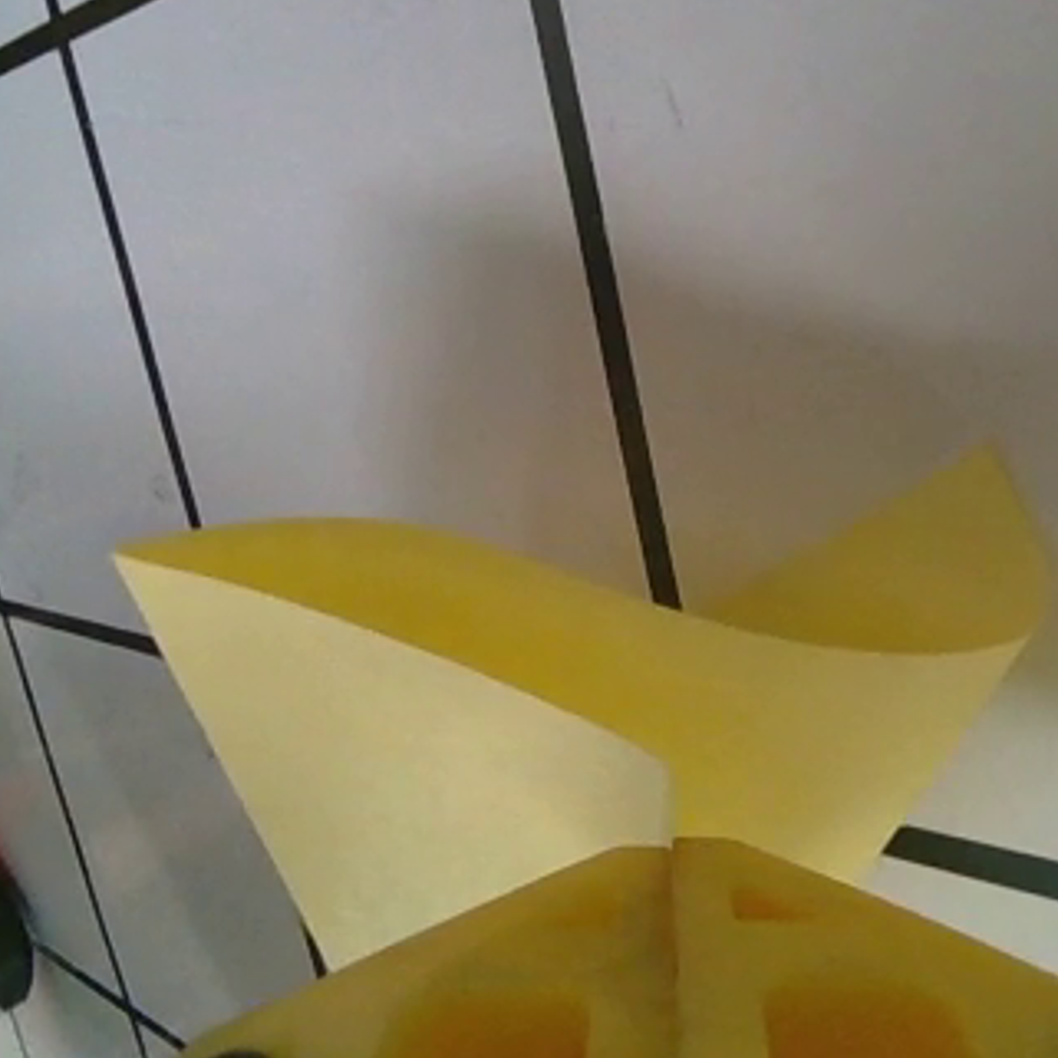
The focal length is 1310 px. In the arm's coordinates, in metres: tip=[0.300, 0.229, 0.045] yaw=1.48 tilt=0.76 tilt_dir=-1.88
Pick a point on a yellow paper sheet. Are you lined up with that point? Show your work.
Yellow paper sheet: pixel (397, 641)
Spot straight below the gripper: (842, 786)
Gap right in the picture ~ -0.033 m
Gap up in the picture ~ 0.010 m
Picture right, in the arm's axes = (cos(yaw), sin(yaw)) = (cos(1.48), sin(1.48)) = (0.091, 0.996)
Picture up, in the arm's axes = (-sin(yaw), cos(yaw)) = (-0.996, 0.091)
Move = gap right * picture right + gap up * picture up = -0.033 * (0.091, 0.996) + 0.010 * (-0.996, 0.091) = (-0.013, -0.032) m
Target = tip + move = (0.300, 0.229) + (-0.013, -0.032) = (0.287, 0.197) m
Length of the move = sqrt((-0.013)**2 + (-0.032)**2) = 0.035 m
Lined up (within 0.02 m)? 0.035 >= 0.02, so no
